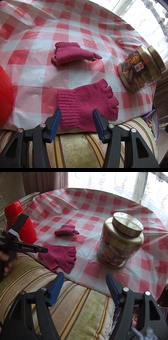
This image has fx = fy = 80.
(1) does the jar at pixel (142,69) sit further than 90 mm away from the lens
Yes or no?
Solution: yes
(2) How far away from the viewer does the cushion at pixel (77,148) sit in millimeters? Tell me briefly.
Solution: Somewhere near 100 mm.
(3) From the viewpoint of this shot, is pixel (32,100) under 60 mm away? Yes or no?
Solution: no
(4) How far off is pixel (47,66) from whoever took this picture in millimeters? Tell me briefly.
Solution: Depth: 170 mm.
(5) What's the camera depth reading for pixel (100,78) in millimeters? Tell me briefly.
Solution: Estimated at 219 mm.
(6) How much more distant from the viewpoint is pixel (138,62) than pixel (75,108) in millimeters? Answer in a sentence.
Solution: Depth difference is 53 mm.
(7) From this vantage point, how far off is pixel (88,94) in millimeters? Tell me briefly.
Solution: 172 mm.
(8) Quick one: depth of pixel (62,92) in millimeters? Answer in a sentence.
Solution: Its depth is about 144 mm.
